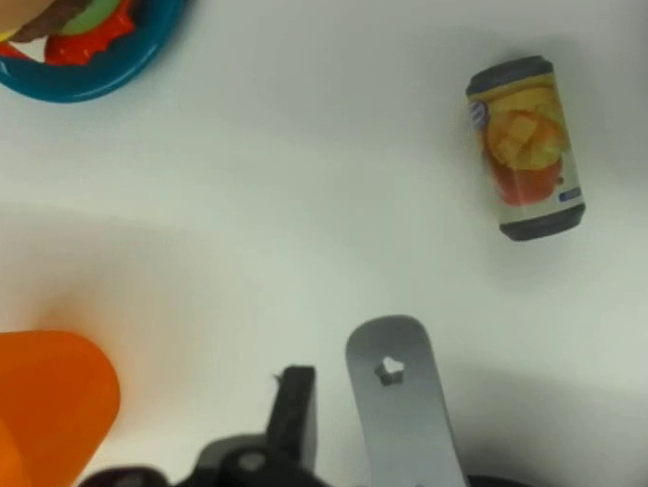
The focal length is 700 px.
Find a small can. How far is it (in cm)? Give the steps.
Location: (519, 123)
Opposite edges: (504, 62), (545, 235)
Span in pixels = sqrt((545 - 504)^2 + (235 - 62)^2) = 178 px
Real span ≈ 5.4 cm
Depth = focal length * real span / span in pixels = 700 * 5.4 / 178 = 21.2 cm
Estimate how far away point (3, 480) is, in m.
0.270
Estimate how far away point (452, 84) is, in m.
0.238
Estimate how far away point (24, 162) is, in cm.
27.1
